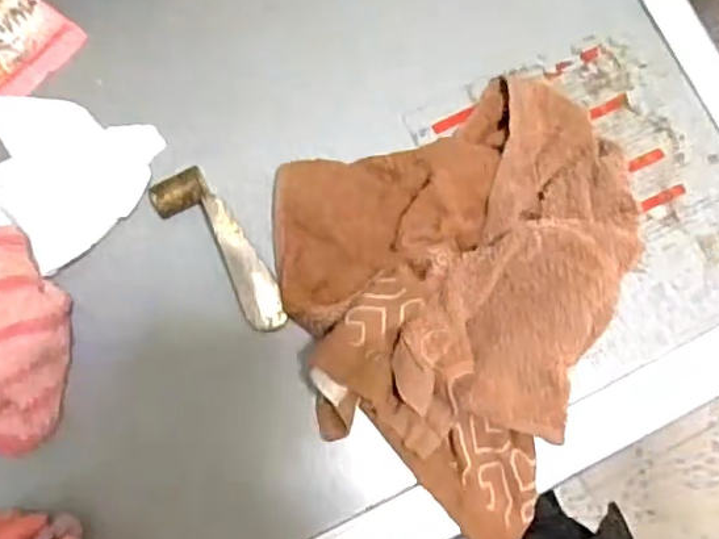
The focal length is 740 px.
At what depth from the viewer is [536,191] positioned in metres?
0.433

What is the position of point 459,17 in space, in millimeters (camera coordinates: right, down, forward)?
(63, -162, 485)

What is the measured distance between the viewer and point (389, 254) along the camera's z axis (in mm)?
442

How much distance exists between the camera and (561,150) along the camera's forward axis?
0.441m

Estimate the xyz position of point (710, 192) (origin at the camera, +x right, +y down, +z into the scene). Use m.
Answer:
(0.217, -0.047, 0.472)

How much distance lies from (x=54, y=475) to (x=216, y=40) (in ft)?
0.949

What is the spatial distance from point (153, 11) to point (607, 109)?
0.297 meters

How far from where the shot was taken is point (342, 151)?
0.466 metres

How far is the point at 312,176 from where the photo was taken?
44.0 cm

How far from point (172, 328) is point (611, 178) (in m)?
0.278

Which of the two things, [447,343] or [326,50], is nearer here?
[447,343]

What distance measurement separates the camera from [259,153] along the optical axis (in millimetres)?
466

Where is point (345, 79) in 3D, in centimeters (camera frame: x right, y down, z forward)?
(-1.0, -12.2, 48.0)

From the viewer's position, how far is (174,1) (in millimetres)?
479

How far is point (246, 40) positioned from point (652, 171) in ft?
0.885

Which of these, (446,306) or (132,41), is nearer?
(446,306)

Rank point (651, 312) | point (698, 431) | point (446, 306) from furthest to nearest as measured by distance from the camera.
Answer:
point (698, 431) > point (651, 312) > point (446, 306)

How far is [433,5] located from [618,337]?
240 mm

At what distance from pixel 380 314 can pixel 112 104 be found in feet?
0.710

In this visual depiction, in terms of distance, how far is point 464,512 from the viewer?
42.0 centimetres

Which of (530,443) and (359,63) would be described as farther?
(359,63)

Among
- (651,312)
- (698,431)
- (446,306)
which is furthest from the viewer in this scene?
(698,431)

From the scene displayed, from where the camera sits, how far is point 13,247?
386mm
